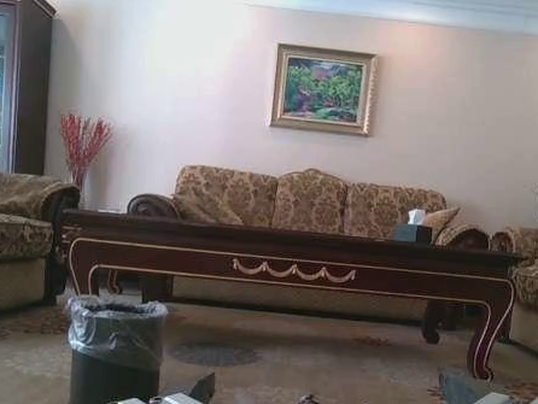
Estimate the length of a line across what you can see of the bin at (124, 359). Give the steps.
Real span: about 20.8 cm
Endpoints: (71, 359), (162, 359)
Span in the image = 162 - 71 = 91 px
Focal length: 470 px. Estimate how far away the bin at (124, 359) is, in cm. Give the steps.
Depth = focal length * real span / span in the image = 470 * 20.8 / 91 = 107.4 cm
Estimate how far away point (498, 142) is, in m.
3.816
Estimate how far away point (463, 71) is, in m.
3.781
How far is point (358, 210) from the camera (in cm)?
352.2
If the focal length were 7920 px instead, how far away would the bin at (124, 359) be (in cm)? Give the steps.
Depth = focal length * real span / span in the image = 7920 * 20.8 / 91 = 1810.3 cm
